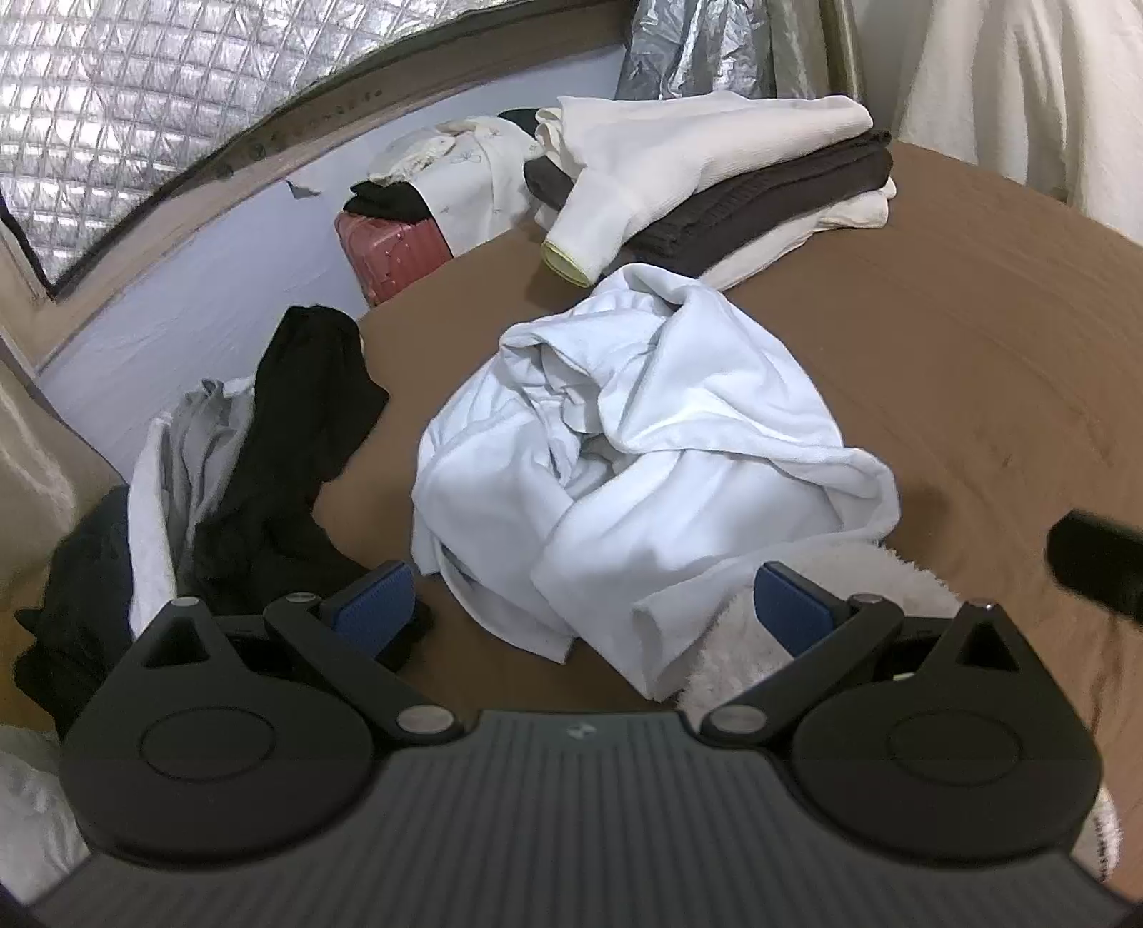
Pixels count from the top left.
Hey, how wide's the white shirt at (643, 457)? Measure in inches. 10.1 in
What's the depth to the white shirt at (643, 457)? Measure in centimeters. 28.4 cm
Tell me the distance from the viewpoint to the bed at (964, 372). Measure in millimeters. 330 mm
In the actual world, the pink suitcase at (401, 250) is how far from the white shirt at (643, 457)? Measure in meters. 0.490 m
